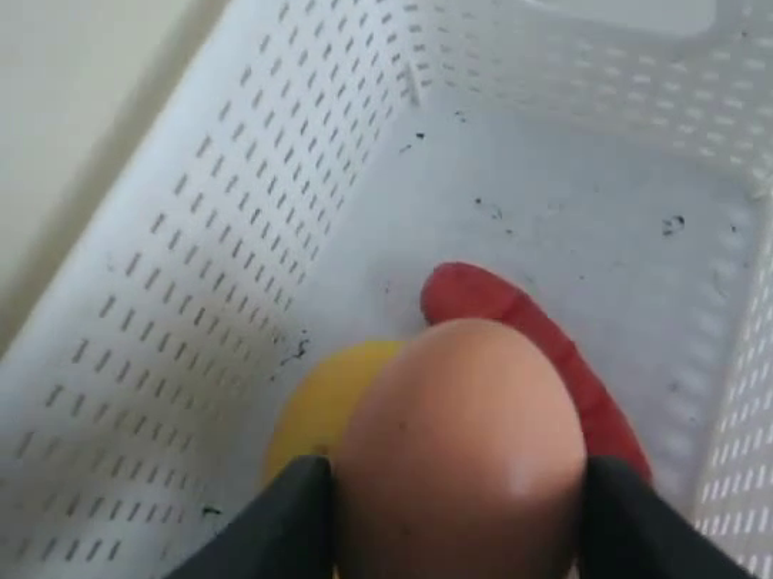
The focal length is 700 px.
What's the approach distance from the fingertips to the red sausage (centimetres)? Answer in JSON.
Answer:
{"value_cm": 8.5}
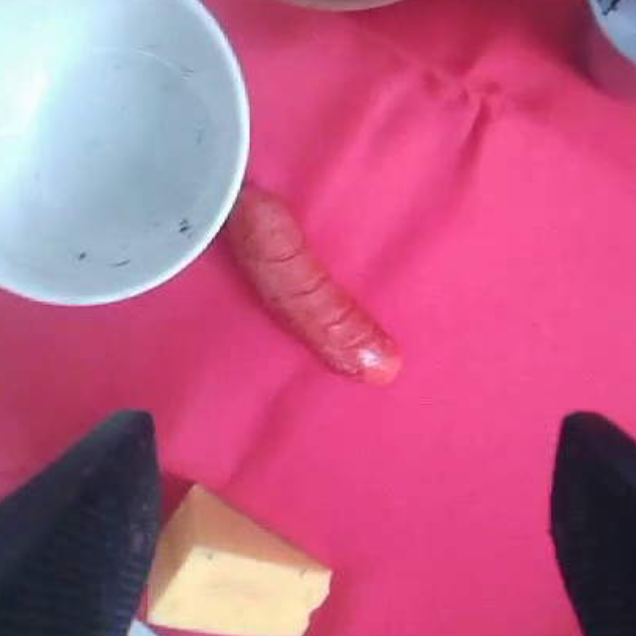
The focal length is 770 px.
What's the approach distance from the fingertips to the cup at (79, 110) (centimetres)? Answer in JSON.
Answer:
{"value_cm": 22.5}
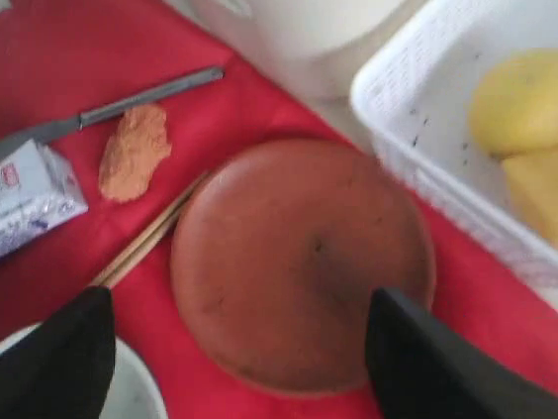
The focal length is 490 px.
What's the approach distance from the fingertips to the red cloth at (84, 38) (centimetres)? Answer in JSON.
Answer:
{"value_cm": 28.9}
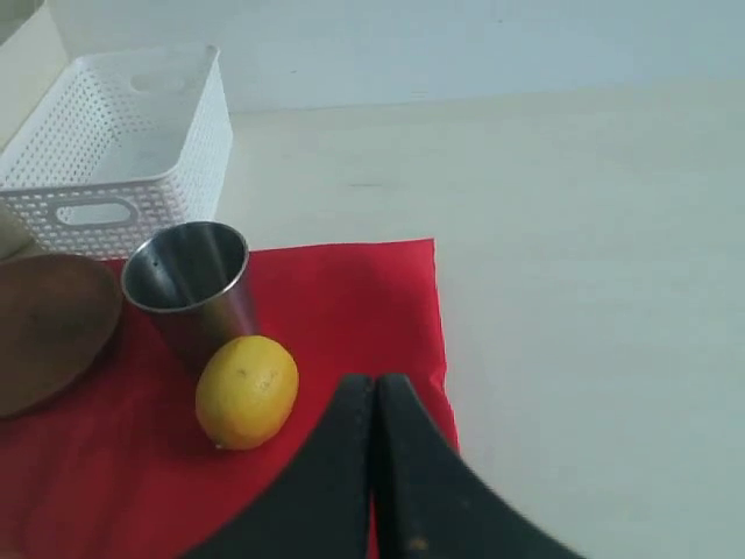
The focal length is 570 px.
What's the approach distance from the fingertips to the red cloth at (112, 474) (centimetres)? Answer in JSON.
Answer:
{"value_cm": 17.6}
